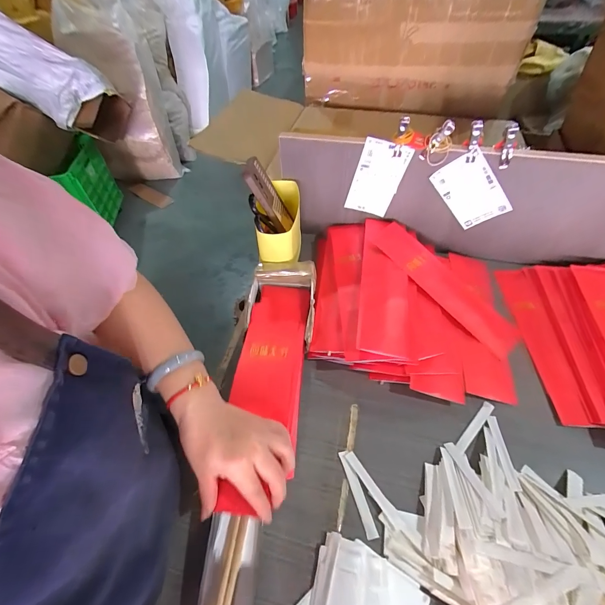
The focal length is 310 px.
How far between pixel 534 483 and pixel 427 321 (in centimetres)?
22.6

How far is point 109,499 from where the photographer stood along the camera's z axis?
22.2 centimetres

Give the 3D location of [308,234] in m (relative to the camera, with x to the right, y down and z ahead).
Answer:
(0.011, -0.143, 0.654)

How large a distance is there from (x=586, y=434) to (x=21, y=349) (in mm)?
605

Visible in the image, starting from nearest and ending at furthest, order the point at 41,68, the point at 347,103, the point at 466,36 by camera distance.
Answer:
the point at 466,36, the point at 347,103, the point at 41,68

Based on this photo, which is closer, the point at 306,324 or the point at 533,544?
the point at 533,544

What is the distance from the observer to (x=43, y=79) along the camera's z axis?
122.2 centimetres

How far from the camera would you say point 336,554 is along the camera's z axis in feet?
1.107

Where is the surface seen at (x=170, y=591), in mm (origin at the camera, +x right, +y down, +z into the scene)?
(-138, 299, 326)

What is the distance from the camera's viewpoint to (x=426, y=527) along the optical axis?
0.357 metres

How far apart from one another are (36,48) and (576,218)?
1.831m

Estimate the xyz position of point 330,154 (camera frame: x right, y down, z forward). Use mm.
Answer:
(45, -245, 515)

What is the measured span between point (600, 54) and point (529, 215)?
1.060ft

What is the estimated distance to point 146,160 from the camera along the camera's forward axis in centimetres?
192.0

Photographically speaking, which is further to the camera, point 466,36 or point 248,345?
point 466,36

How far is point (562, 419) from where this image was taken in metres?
0.431

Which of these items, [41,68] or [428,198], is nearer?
[428,198]

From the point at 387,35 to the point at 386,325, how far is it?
27.70 inches

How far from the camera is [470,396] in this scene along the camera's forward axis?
0.442m

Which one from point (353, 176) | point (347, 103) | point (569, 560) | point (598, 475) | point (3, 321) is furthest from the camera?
point (347, 103)

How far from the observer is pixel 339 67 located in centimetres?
81.5

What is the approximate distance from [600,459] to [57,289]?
62.3 cm

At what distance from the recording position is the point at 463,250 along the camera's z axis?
60.4cm
